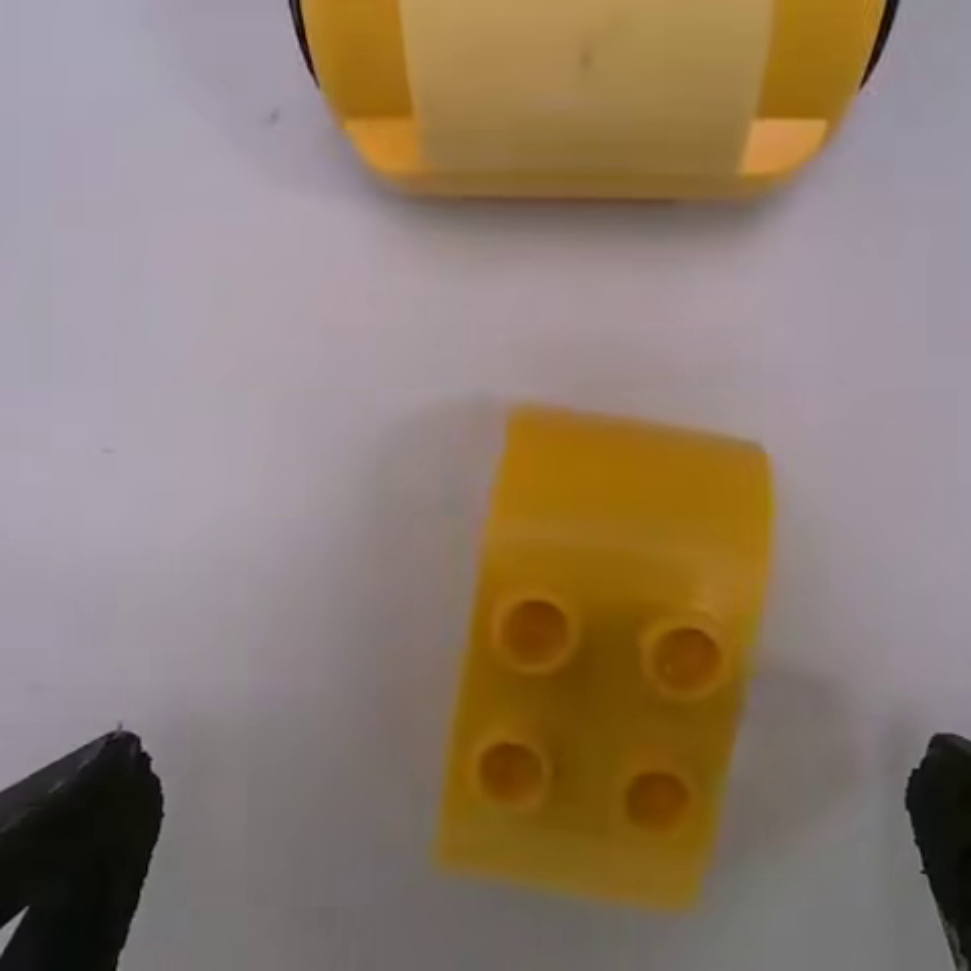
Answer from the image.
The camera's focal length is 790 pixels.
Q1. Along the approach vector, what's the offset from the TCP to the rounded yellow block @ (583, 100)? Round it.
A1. 1 cm

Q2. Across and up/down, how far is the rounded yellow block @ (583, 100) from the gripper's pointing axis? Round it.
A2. right: 1 cm, up: 7 cm

